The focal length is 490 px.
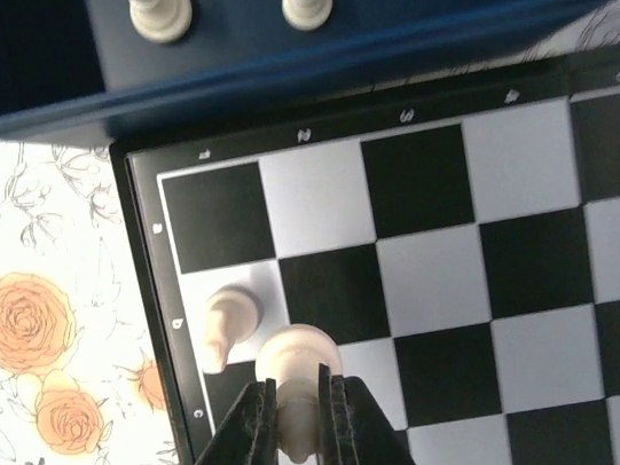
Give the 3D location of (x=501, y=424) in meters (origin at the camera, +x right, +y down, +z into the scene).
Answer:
(0.062, 0.063, 0.161)

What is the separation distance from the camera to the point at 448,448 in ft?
0.534

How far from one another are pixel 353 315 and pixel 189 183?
0.067 meters

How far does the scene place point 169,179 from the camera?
154mm

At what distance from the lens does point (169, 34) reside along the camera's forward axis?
0.513 ft

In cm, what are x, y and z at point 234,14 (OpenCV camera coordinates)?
(-2.5, -7.2, 16.1)

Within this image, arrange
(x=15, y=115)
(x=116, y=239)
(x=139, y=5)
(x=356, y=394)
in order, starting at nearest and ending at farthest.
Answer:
(x=356, y=394) < (x=15, y=115) < (x=139, y=5) < (x=116, y=239)

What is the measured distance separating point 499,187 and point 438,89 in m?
0.035

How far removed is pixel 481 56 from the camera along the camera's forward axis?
14.3 cm

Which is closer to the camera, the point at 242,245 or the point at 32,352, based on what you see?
the point at 242,245

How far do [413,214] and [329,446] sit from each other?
9.5 centimetres

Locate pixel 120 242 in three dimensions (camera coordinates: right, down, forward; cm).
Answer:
(-6.8, 0.3, 17.4)

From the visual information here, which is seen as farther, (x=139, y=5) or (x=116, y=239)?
(x=116, y=239)

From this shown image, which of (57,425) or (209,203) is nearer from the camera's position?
(209,203)

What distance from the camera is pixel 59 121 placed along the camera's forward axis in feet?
0.379

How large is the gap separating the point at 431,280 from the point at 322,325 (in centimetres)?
3.7

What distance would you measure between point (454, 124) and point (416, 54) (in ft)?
0.124

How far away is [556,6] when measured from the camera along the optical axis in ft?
0.354

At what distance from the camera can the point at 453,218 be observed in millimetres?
154

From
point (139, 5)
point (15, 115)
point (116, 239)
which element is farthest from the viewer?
point (116, 239)

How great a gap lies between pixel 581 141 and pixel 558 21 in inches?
1.80

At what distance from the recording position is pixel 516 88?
0.489ft

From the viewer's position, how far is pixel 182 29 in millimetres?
157
